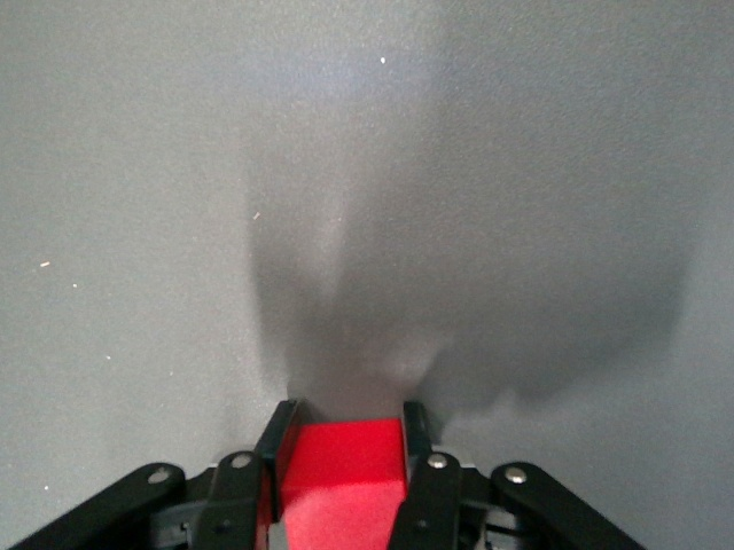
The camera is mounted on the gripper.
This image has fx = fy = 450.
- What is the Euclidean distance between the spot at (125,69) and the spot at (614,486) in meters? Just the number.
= 0.209
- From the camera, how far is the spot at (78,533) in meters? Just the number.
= 0.090
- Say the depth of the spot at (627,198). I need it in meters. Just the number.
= 0.129
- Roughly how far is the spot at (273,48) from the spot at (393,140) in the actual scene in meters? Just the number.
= 0.044
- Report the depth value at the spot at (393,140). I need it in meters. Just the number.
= 0.132
